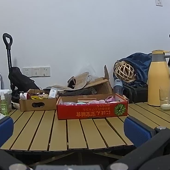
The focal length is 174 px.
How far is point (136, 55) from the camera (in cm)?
138.9
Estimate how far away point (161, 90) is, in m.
0.765
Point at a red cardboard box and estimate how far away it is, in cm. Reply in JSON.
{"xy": [91, 110], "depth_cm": 75.2}
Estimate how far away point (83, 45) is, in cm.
152.7
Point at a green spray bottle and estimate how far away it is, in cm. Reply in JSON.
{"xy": [4, 103], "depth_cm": 84.6}
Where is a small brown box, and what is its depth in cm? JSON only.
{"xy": [37, 101], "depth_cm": 93.6}
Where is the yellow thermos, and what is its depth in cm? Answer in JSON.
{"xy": [159, 78], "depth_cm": 83.5}
